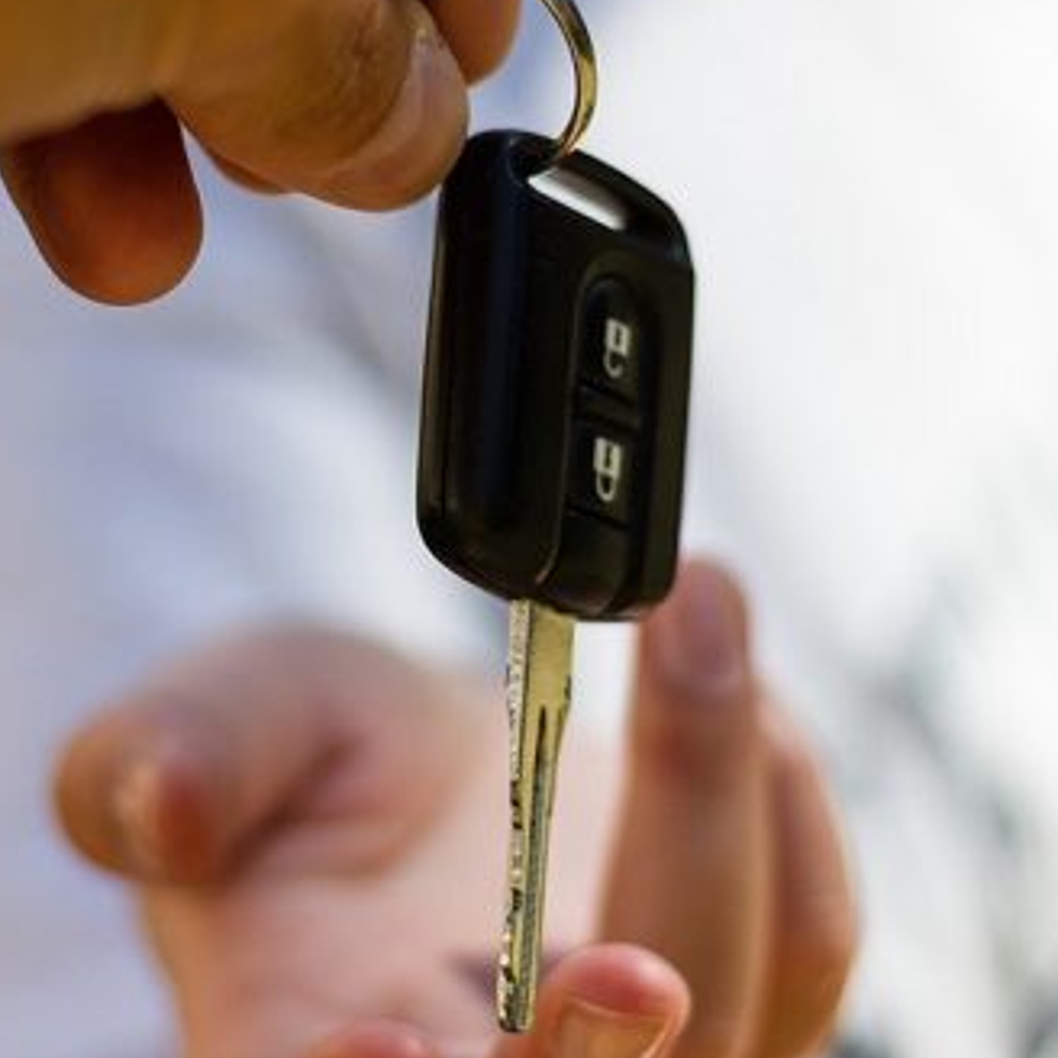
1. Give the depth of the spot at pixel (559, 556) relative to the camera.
~0.511 metres.
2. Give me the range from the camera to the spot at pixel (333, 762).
~0.592 metres.
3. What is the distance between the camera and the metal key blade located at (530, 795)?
~0.525 metres.
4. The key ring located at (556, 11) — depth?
~0.505 metres.
